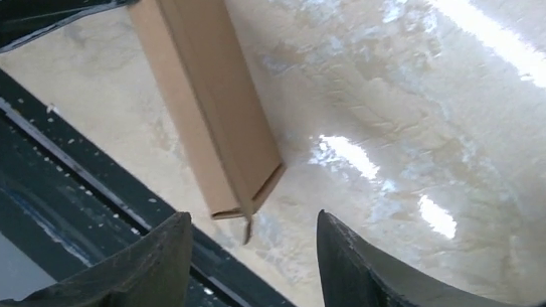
Ignoring left-right and up-down, how far ahead of the fingers along the gripper's pointing direction is the thin brown cardboard paper box @ (180, 16)?
Approx. 0.109 m
How far to the side of the end effector does the thin brown cardboard paper box @ (180, 16) lie?
0.038 m left
